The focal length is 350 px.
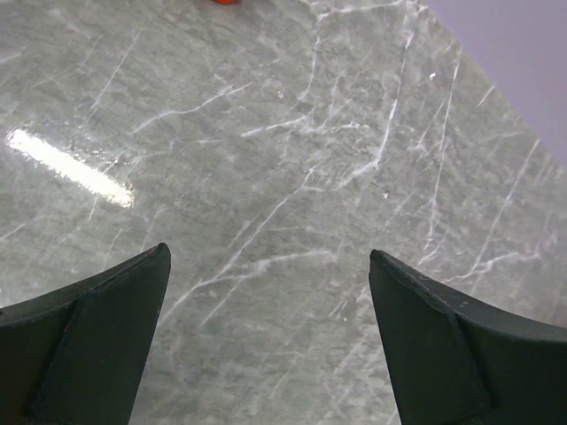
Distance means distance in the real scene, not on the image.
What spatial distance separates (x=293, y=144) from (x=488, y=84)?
1.289ft

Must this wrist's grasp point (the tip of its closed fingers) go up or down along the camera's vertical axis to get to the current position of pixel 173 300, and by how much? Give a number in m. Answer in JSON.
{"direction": "down", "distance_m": 0.058}

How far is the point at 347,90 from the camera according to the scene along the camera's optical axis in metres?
0.412

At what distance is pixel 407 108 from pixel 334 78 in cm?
12.0

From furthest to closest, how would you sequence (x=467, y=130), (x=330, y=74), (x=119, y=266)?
(x=467, y=130) > (x=330, y=74) > (x=119, y=266)

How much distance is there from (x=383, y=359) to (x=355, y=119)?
288mm

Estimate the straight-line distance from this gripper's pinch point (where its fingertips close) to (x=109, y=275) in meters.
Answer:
0.064

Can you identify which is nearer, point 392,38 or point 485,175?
point 392,38

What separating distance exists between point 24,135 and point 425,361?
304 millimetres

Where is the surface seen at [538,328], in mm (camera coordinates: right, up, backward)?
(52, -23, -70)

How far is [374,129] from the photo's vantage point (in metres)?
0.428

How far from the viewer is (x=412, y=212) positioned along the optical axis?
451 mm

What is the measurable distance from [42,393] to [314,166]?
33.4 cm

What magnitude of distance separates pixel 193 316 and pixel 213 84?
0.219 m

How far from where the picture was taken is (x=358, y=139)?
16.35 inches

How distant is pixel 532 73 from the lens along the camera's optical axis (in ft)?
1.708

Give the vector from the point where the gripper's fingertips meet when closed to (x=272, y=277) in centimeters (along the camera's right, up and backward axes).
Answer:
(-0.4, -4.6, -20.1)

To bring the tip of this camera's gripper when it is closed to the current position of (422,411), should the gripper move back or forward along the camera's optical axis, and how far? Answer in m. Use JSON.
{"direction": "back", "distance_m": 0.056}

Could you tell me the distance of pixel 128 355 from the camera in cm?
11.1

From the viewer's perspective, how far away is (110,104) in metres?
0.289

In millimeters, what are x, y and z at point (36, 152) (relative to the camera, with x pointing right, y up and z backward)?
(-188, 48, -263)

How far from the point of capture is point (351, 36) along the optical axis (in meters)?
0.420

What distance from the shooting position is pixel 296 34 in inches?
15.03

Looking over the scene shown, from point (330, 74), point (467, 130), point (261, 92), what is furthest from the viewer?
point (467, 130)

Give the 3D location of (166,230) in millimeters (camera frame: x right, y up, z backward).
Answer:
(-102, -14, -304)

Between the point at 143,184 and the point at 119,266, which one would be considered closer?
the point at 119,266

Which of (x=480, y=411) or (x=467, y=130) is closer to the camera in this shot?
(x=480, y=411)
